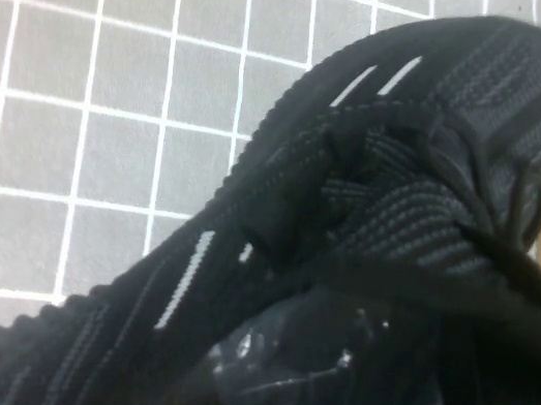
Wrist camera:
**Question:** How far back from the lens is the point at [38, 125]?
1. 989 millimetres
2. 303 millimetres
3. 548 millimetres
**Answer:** 2

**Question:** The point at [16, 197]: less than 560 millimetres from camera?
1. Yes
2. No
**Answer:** 1

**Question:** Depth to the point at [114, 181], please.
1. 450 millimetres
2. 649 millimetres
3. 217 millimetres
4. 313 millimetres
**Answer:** 4

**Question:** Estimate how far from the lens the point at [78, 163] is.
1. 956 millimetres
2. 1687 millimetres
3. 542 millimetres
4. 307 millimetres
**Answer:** 4

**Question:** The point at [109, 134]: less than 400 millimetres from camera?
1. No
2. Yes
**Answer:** 2

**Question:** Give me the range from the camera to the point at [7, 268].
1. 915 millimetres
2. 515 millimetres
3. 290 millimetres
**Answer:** 3

